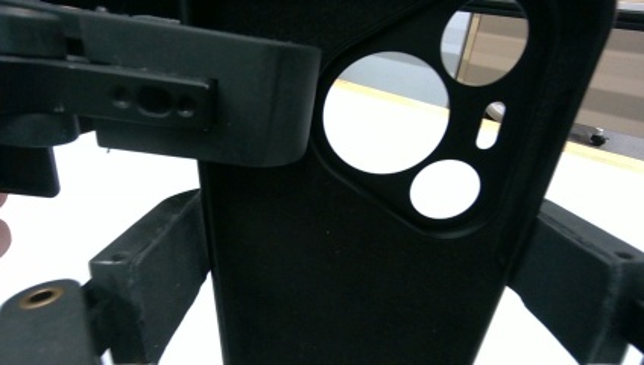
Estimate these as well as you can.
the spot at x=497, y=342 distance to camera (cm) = 18.4
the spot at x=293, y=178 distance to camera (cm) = 8.6
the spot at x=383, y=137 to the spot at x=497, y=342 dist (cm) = 25.7
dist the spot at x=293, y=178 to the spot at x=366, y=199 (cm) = 2.0
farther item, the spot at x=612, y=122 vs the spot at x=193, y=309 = spot at x=612, y=122
